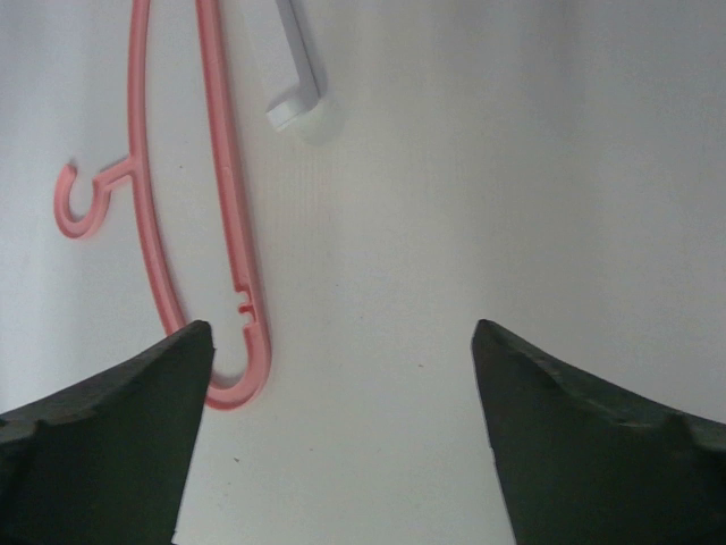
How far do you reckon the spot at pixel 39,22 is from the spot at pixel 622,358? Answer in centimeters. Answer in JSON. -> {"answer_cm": 61.1}
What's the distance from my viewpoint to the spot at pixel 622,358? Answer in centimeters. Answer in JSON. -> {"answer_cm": 22.8}
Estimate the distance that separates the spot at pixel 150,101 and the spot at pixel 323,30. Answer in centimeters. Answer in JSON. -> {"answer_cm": 17.0}
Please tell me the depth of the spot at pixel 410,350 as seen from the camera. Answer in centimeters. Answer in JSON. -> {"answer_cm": 27.7}
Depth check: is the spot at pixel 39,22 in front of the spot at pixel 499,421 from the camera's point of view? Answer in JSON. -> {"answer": false}
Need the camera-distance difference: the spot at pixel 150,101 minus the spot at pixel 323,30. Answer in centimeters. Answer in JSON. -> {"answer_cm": 7.8}
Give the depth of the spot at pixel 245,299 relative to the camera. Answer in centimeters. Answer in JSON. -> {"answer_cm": 33.4}
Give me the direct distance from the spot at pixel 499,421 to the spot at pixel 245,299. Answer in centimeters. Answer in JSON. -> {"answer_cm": 23.8}
